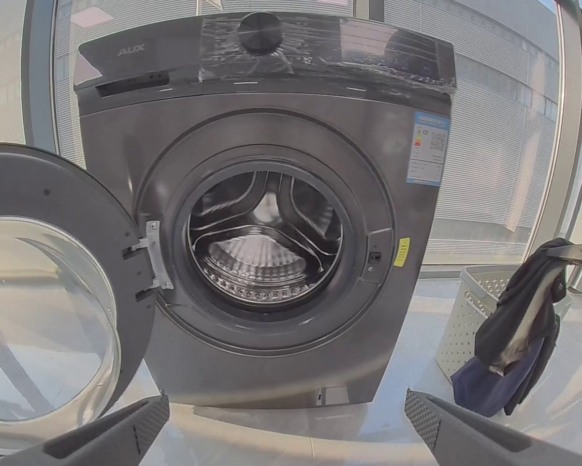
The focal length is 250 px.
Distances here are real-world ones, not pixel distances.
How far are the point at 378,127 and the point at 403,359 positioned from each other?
0.764 m

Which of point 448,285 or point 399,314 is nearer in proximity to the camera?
point 399,314

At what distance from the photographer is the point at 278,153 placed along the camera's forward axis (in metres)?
0.365

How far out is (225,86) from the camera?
31.5 centimetres

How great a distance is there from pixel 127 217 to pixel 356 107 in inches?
14.34

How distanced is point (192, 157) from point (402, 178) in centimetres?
32.1

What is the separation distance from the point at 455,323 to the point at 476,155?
0.992m

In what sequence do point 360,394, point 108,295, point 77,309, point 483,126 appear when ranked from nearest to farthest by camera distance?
1. point 77,309
2. point 108,295
3. point 360,394
4. point 483,126

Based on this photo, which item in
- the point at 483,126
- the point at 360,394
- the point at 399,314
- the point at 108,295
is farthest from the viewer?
the point at 483,126

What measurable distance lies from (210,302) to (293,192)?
36.3 cm

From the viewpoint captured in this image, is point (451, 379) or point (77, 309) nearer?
point (77, 309)

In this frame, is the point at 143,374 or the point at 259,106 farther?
the point at 143,374

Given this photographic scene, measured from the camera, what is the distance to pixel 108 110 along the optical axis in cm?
31.0

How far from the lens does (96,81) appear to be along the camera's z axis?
0.282 meters

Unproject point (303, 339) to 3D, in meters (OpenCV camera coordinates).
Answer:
(0.026, 0.218, 0.486)

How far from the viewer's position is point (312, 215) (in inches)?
27.73

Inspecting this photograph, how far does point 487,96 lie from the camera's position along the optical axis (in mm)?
1032

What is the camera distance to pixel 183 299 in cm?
44.1

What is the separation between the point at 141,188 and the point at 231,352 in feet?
1.183

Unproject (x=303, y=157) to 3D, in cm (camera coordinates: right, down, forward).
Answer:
(1.8, -11.2, 37.0)

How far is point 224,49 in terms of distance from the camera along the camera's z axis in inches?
11.56

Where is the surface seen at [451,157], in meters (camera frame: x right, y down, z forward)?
(0.825, -0.409, 1.169)

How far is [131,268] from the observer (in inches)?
13.35
